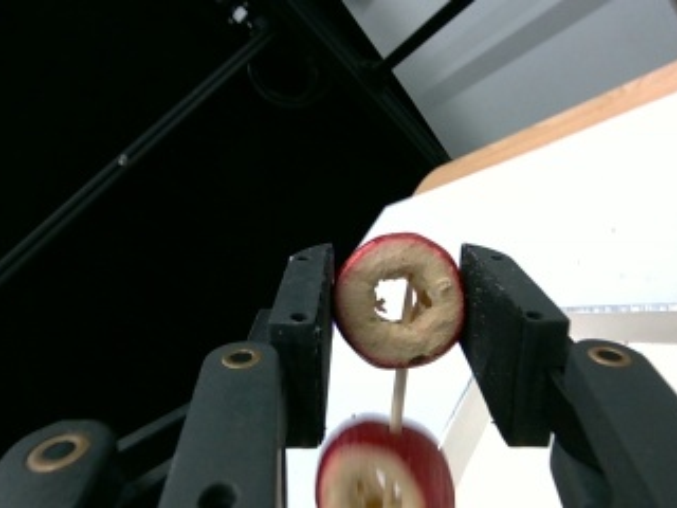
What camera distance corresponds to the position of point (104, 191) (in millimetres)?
1118

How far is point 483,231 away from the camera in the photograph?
1.276ft

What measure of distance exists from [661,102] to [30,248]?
116.0 centimetres

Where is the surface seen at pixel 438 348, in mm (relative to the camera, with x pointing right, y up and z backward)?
(20, -18, -89)

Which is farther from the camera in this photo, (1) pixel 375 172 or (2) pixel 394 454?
(1) pixel 375 172

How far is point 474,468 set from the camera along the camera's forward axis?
22.3 centimetres

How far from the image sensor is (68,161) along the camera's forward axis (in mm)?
1091

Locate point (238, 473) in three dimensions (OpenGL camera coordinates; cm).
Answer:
(-1.1, -2.3, -4.9)

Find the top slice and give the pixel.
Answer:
(398,299)

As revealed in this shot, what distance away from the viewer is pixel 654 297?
0.215 m

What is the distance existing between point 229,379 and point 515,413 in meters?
0.046

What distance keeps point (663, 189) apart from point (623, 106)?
0.520 ft

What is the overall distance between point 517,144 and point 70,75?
107.6 centimetres

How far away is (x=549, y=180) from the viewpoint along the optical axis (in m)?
0.366

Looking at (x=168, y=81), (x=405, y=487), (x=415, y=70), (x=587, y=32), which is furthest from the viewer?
(x=415, y=70)

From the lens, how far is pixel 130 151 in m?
1.150

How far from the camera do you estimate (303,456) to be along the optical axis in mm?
350

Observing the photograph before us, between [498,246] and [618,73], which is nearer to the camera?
[498,246]
